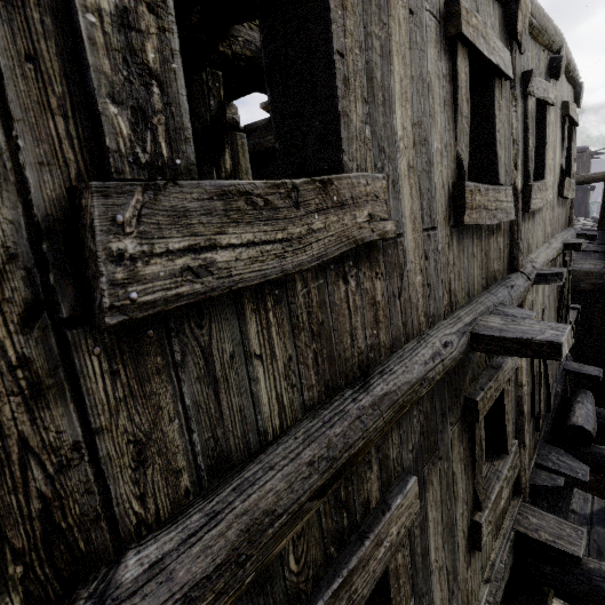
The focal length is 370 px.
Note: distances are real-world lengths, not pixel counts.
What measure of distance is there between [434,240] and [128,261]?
1916 millimetres

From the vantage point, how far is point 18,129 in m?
0.74

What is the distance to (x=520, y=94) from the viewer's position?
3737 millimetres

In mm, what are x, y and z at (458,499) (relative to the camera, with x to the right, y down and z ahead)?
(1209, 1526, 2811)

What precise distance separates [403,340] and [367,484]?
2.47 feet

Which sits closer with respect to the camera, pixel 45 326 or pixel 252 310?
pixel 45 326

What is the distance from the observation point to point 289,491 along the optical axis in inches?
45.5

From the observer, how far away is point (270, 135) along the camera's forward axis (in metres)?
8.73

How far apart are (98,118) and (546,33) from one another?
17.7 ft

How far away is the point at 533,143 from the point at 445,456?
3.61 metres

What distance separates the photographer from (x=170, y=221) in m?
0.89

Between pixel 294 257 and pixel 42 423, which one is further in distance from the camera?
pixel 294 257

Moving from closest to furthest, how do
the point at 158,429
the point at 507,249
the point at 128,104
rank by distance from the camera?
the point at 128,104 < the point at 158,429 < the point at 507,249

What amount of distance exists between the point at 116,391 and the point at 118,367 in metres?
0.06

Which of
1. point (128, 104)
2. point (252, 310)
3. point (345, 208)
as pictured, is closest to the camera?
point (128, 104)

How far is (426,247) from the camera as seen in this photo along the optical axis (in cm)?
219

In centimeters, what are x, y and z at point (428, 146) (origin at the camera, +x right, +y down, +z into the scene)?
(76, -94, 218)

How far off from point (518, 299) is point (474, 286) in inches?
33.6

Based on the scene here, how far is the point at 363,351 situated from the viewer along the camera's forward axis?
1713 millimetres

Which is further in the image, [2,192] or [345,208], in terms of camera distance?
[345,208]

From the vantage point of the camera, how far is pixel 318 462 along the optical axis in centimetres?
127

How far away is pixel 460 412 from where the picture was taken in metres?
2.78

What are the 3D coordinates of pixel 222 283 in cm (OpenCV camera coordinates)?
(-22, -5, 102)
